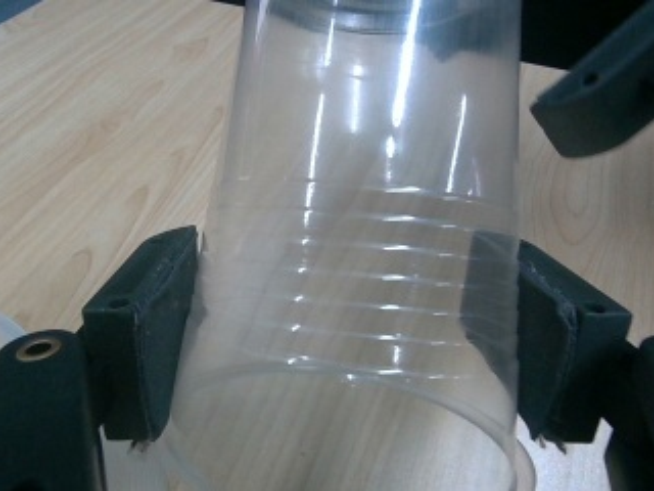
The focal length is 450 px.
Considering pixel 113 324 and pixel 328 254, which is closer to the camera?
pixel 113 324

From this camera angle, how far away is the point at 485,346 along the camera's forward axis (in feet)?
0.233

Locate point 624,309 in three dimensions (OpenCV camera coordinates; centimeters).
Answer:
(3.7, 0.8, 5.7)

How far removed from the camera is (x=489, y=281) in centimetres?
7.2

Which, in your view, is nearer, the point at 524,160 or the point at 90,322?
the point at 90,322

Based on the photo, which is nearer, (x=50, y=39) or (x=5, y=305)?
(x=5, y=305)

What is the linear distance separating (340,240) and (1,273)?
8.47 inches

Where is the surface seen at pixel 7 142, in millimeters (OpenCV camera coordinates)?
(-209, -68, 273)

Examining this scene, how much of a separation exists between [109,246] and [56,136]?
0.368 feet

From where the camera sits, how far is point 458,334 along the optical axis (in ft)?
0.236

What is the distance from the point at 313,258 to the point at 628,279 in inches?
8.07

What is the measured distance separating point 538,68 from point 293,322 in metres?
0.339

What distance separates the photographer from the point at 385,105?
0.082 metres

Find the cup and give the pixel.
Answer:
(370, 205)

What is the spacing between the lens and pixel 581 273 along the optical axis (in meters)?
0.221

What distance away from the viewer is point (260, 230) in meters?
0.076

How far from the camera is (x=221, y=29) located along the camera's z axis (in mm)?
366

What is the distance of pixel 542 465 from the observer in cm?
16.7
